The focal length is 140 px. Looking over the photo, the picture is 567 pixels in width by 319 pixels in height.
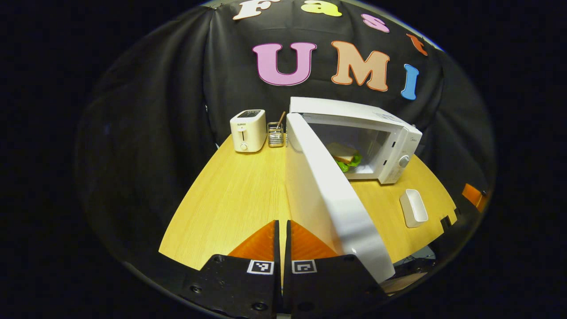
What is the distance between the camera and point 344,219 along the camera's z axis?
0.315 feet

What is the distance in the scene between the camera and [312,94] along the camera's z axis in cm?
66.1

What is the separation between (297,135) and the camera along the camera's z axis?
0.214 m

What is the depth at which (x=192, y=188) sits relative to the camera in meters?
0.403

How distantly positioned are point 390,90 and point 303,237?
904 mm

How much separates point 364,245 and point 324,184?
0.242ft

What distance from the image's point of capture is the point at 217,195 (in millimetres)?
392

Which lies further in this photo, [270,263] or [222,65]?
[222,65]

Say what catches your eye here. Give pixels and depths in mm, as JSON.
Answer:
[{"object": "sandwich", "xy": [344, 156], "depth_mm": 461}, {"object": "toaster", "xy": [248, 130], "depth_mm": 555}, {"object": "open door", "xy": [330, 204], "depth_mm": 110}, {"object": "microwave", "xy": [354, 133], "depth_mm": 517}, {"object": "worktop", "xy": [230, 199], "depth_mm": 386}]

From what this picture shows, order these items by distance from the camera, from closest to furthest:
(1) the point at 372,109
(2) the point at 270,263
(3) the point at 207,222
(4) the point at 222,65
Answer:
(2) the point at 270,263 → (3) the point at 207,222 → (1) the point at 372,109 → (4) the point at 222,65

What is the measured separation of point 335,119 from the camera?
30.8 cm

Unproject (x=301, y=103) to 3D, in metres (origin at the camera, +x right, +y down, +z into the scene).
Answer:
(0.053, -0.199, 0.389)

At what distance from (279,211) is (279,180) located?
0.450ft

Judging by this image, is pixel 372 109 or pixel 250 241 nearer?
pixel 250 241

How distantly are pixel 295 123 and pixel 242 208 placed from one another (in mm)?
288

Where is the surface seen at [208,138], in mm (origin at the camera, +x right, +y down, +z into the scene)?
(-481, -175, 798)

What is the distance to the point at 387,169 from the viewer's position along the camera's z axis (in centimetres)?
39.1

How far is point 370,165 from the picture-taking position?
0.457 m
